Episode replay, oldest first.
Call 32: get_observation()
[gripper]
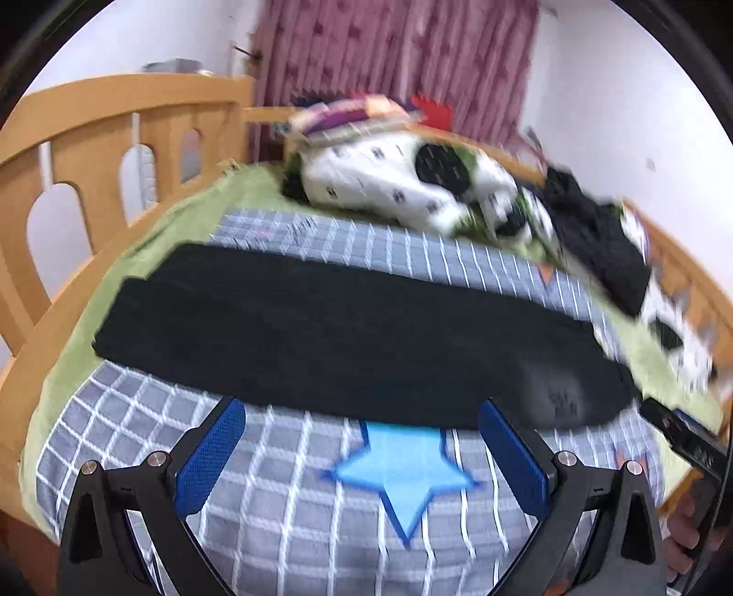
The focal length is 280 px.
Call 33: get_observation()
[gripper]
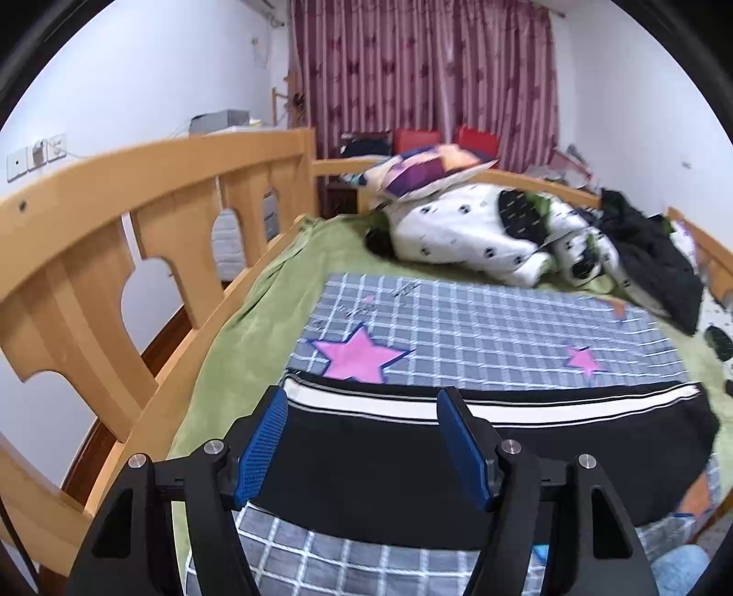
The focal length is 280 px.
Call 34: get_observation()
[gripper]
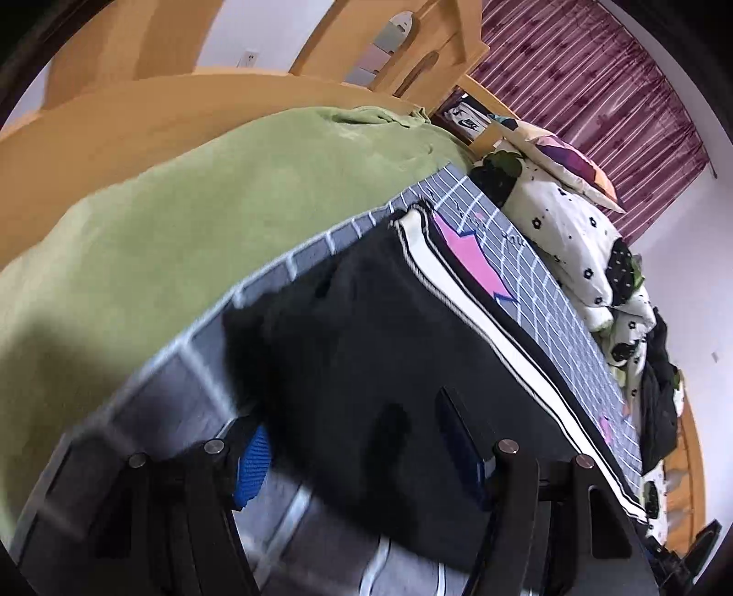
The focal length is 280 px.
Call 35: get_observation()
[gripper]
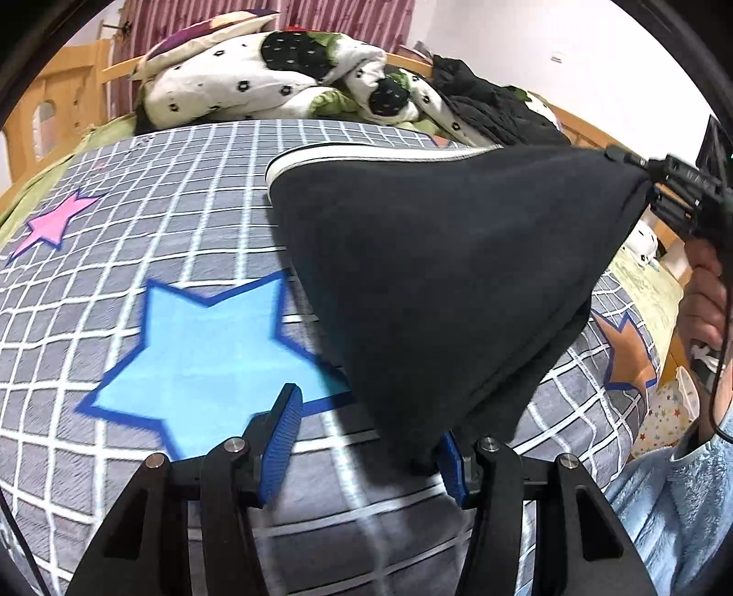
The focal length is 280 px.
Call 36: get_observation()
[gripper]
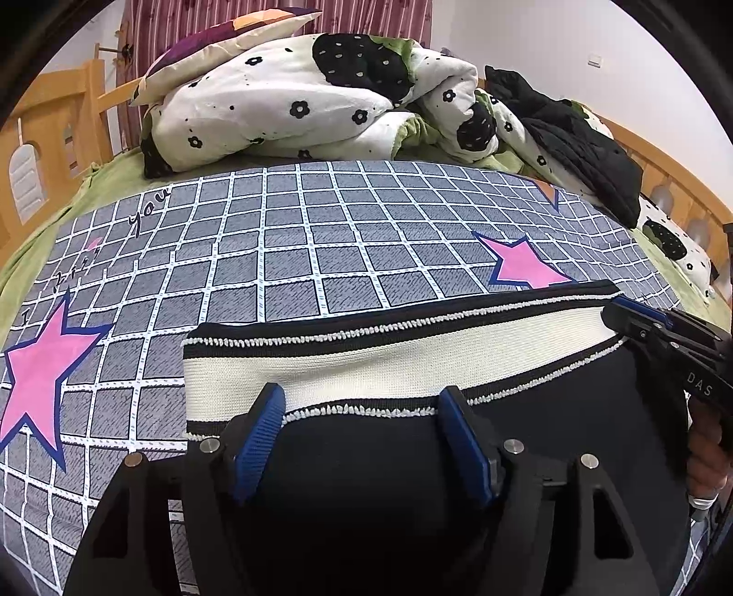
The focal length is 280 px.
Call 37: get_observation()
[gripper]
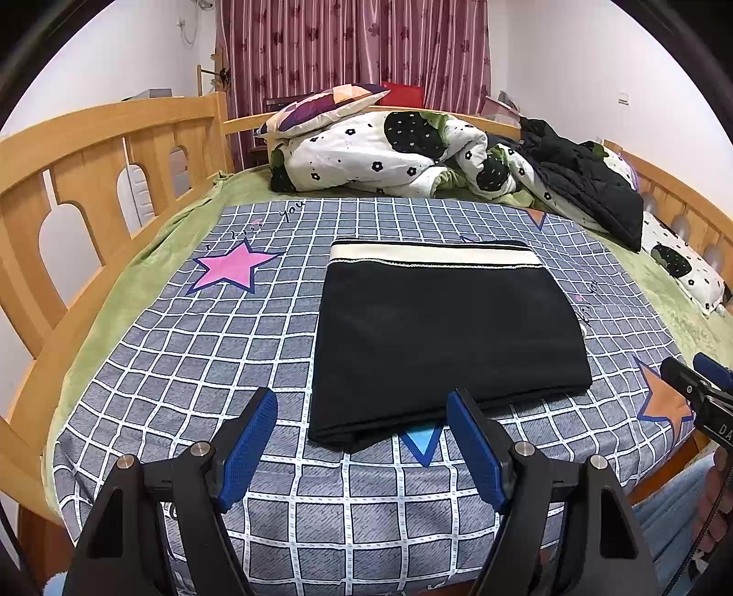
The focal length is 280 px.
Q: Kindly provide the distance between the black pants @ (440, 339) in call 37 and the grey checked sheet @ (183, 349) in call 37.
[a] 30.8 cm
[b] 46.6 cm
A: a
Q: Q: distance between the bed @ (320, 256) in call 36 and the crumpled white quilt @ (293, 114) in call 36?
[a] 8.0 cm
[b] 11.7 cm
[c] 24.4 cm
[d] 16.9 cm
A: c
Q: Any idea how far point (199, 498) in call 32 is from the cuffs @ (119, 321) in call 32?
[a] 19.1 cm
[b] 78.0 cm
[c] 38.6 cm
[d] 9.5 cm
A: c
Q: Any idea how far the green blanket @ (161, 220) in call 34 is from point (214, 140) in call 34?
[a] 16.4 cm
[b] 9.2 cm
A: b
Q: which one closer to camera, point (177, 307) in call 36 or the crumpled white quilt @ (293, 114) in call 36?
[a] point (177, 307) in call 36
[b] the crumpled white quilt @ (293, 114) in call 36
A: a
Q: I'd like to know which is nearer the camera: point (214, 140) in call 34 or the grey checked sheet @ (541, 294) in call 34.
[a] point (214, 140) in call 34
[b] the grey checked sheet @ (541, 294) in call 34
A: a
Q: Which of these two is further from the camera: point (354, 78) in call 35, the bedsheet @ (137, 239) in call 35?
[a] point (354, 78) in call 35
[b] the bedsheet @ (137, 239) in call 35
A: a
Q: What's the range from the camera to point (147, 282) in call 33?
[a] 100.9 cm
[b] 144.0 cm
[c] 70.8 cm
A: a
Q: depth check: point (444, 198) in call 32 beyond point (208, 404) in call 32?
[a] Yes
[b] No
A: a
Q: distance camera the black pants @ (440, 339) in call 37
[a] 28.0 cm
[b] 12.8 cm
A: a
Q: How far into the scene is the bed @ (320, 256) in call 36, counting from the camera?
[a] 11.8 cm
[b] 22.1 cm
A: b
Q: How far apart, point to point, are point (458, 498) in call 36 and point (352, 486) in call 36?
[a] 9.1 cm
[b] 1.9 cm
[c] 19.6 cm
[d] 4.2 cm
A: d
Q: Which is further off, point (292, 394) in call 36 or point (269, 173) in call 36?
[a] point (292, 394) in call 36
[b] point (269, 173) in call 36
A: b
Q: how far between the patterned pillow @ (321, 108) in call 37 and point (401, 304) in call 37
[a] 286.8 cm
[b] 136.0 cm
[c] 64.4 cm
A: c
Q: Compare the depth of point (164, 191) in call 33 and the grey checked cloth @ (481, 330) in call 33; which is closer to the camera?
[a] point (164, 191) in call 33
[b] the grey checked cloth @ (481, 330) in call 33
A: a
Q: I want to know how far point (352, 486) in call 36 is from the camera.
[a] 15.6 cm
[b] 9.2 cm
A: b
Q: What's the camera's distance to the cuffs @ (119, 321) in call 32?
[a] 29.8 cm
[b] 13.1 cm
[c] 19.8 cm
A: a
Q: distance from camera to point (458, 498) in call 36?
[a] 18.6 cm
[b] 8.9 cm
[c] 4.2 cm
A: b
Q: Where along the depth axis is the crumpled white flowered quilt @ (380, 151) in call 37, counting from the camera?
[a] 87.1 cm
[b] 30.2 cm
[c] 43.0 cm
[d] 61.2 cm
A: d
